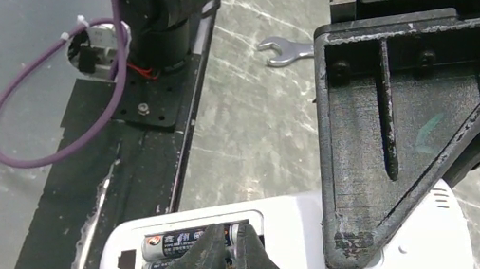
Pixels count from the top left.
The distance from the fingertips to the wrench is 41 centimeters.
